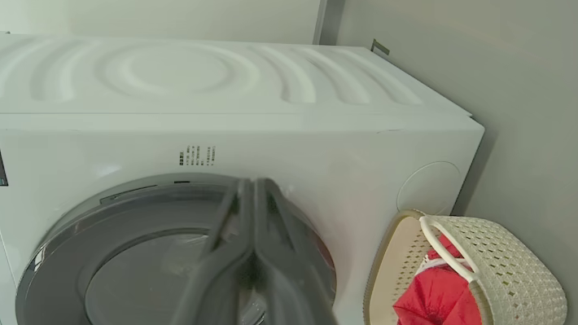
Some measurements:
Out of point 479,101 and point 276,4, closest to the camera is point 479,101.
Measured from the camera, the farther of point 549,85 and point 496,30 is point 496,30.
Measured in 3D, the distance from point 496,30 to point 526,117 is 4.6 in.
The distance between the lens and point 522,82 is 18.4 in.
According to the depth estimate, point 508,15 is 19.2 in from the camera.
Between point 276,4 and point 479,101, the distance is 22.0 in.
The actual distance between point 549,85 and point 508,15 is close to 4.1 in.
